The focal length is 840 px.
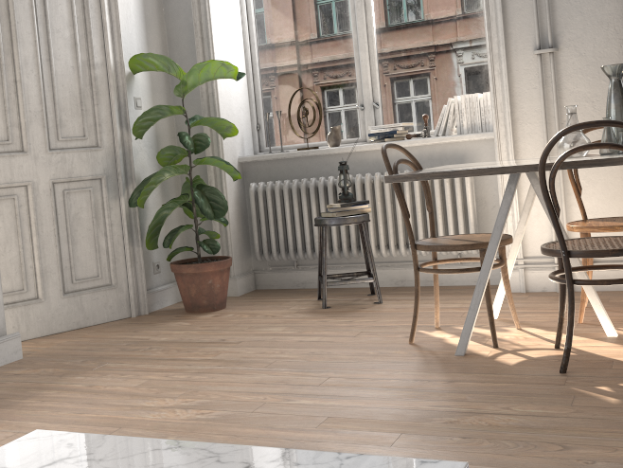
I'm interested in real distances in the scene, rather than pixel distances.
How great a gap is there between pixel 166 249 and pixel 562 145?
2.88 metres

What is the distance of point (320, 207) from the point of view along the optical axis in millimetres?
5513

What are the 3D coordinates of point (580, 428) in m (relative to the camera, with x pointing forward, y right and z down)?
(2.62, 0.80, 0.58)

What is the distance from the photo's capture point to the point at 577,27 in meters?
4.71

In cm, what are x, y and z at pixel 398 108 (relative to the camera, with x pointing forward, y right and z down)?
(567, 58, -84)

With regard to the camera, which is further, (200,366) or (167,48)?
(167,48)

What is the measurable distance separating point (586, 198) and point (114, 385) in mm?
2807

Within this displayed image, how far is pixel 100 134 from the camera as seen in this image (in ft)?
16.5

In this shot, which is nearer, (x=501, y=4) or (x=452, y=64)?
(x=501, y=4)

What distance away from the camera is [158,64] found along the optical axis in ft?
17.0

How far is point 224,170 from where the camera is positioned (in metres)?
5.24

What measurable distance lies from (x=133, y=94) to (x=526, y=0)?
2451 millimetres

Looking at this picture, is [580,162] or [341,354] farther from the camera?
[341,354]

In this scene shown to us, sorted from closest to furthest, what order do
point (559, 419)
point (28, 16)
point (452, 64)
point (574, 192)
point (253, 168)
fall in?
point (559, 419) < point (574, 192) < point (28, 16) < point (452, 64) < point (253, 168)

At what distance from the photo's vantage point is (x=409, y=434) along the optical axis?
105 inches

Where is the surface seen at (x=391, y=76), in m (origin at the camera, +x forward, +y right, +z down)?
(5.66, 0.54, -1.06)

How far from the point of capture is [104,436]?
1.57 m

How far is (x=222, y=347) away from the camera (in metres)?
4.13

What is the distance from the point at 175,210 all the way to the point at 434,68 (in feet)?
6.48

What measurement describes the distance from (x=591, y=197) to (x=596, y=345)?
141 centimetres

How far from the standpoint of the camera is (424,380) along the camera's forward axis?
3.27 meters

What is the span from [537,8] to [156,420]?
3.17 metres

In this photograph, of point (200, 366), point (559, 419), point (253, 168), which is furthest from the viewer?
point (253, 168)
